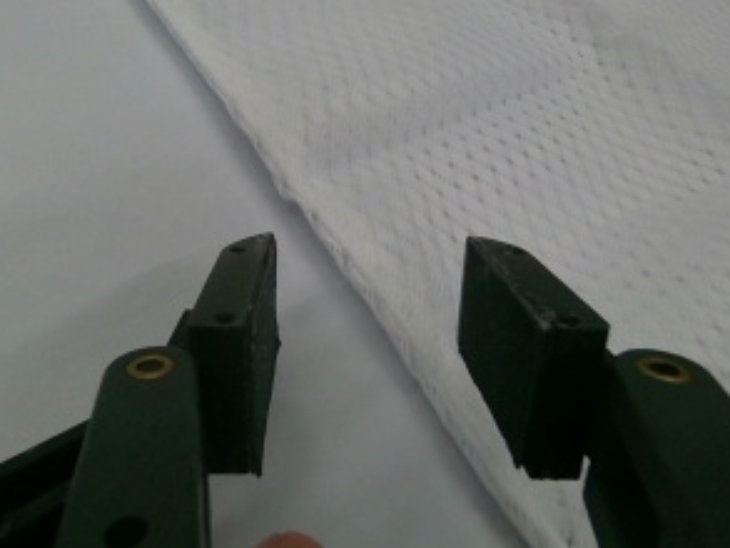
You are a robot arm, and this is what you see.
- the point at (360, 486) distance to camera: 0.120m.
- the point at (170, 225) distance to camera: 0.139m.
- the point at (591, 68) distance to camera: 0.215m.
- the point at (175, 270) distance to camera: 0.133m.
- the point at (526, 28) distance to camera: 0.217m.
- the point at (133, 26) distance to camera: 0.172m.
